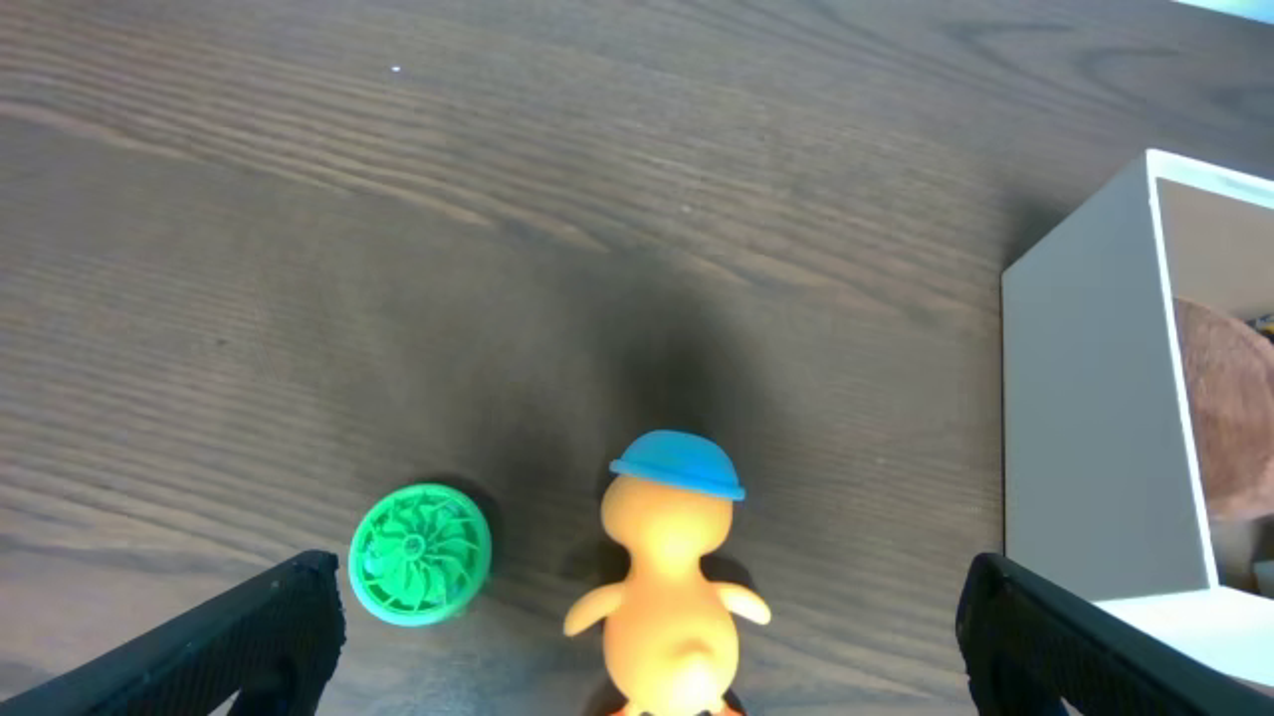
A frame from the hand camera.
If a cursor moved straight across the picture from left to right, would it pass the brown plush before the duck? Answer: no
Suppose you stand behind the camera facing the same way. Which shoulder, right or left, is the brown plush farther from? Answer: left
